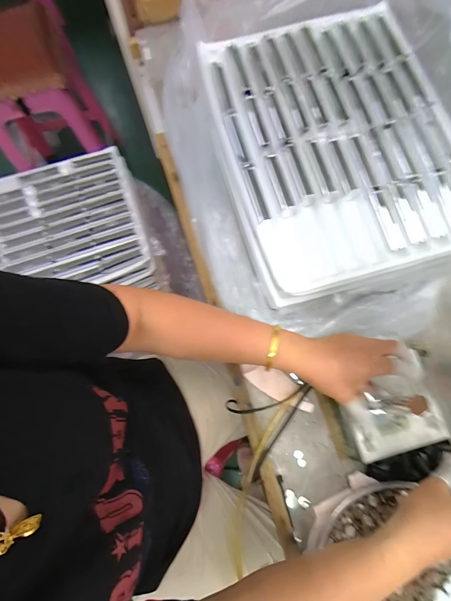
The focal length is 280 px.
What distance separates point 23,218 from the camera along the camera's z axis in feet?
2.229

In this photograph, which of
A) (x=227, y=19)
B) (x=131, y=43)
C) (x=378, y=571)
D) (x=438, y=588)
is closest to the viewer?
(x=378, y=571)

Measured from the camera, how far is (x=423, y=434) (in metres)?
0.325

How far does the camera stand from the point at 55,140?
1617mm

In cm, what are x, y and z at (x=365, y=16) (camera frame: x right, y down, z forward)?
(23.2, -43.8, 54.8)

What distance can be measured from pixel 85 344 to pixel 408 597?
47.3 cm

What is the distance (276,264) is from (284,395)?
191 mm

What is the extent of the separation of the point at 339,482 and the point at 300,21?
727 millimetres

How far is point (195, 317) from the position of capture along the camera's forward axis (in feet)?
1.073

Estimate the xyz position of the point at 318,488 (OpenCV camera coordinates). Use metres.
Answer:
(0.134, 0.273, 0.344)

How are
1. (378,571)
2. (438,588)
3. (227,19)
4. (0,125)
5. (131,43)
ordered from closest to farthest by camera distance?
(378,571) → (438,588) → (227,19) → (131,43) → (0,125)

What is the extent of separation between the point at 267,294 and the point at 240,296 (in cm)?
4.6

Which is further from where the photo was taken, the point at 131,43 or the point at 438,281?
the point at 131,43

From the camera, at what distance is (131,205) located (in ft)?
2.222

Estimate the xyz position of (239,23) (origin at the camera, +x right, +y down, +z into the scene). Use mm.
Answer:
(29, -431, 563)

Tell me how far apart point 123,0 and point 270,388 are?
74.3cm

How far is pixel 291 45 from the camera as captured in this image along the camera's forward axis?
0.535 meters

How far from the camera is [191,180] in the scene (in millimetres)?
585

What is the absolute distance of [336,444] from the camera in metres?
0.367

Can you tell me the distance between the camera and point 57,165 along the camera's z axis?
2.401 ft

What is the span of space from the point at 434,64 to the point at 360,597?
28.63 inches

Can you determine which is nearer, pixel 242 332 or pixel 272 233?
pixel 242 332

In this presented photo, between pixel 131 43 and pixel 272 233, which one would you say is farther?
pixel 131 43
